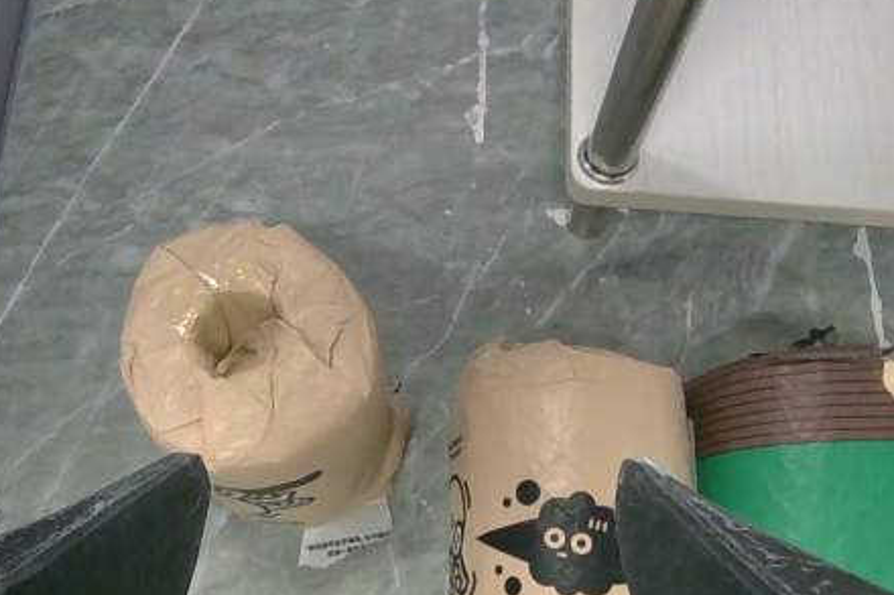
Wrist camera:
Compute the real length of the tan roll near (250, 344).
[1] 0.079 meters
[2] 0.146 meters
[3] 0.043 meters
[2]
Looking at the tan roll near (250, 344), how wide is it?
[1] 0.095 meters
[2] 0.048 meters
[1]
How far back from the lens is the tan roll near (250, 344)?
[1] 0.326 meters
[2] 0.201 meters
[1]
The green roll near (823, 445) is how far from the tan roll near (250, 344)?
[1] 0.167 meters
[2] 0.235 meters
[2]
